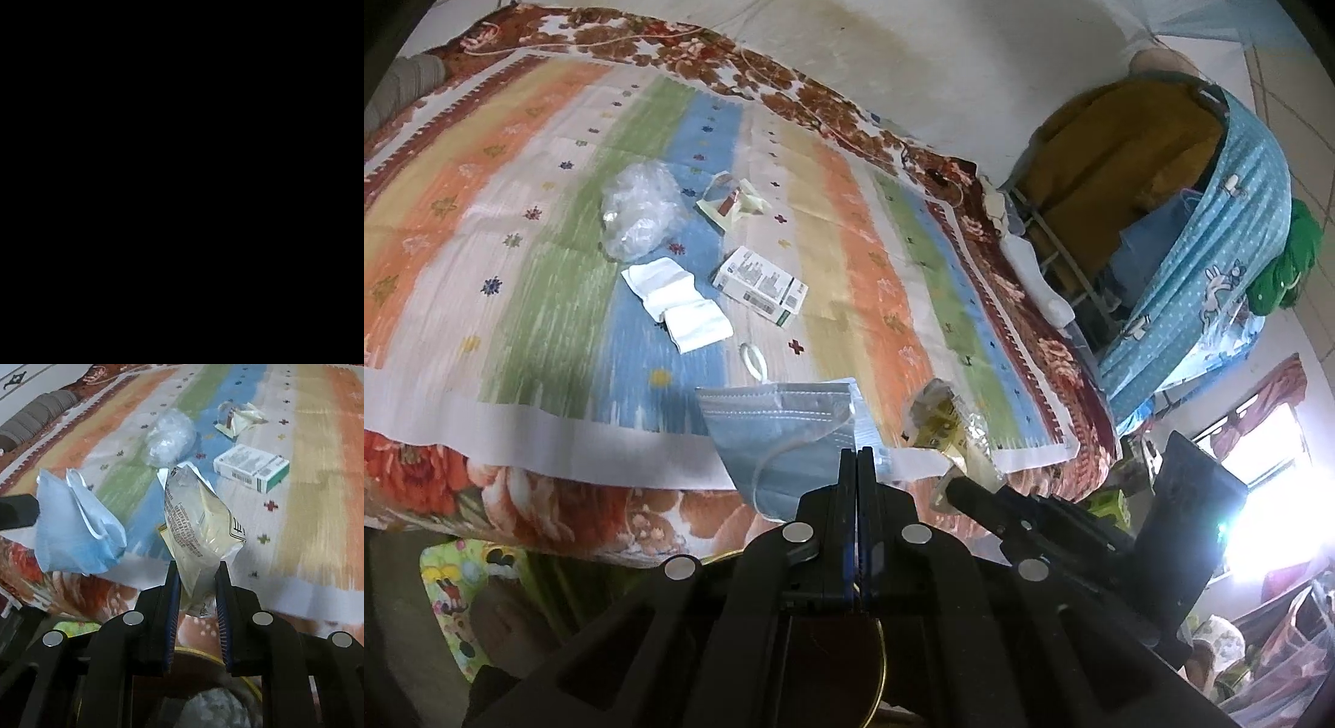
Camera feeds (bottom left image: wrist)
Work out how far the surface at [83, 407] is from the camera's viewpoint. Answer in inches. From where the picture was taken, the surface at [83, 407] is about 32.4 inches away.
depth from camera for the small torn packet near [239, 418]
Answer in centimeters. The small torn packet near [239, 418] lies at roughly 43.9 centimeters from the camera.
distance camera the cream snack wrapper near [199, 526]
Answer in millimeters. From the lens, the cream snack wrapper near [199, 526] is about 117 millimeters away.
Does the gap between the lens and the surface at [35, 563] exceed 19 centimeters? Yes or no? Yes.
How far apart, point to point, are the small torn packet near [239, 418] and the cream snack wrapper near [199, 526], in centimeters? The 3D distance between the small torn packet near [239, 418] and the cream snack wrapper near [199, 526] comes to 40.7 centimeters.
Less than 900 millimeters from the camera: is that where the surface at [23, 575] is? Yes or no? Yes.
